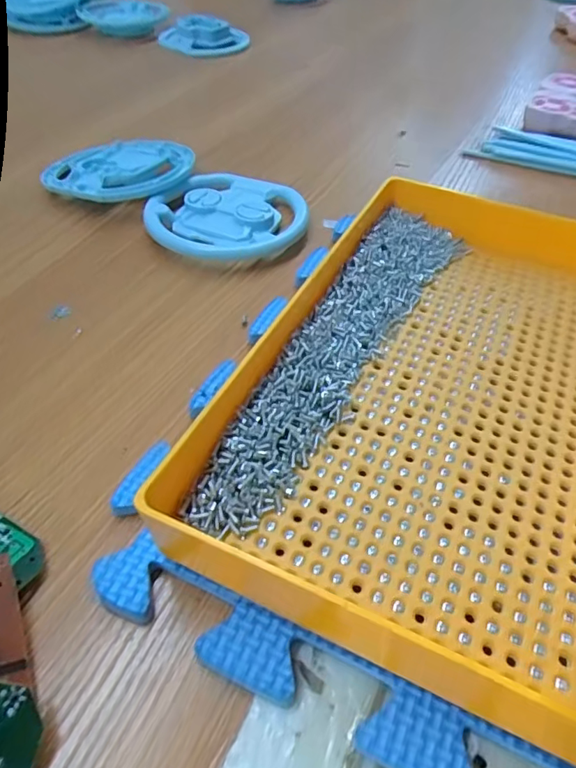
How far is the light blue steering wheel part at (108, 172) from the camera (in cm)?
37.7
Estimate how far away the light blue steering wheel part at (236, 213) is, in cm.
34.6
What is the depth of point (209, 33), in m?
0.593
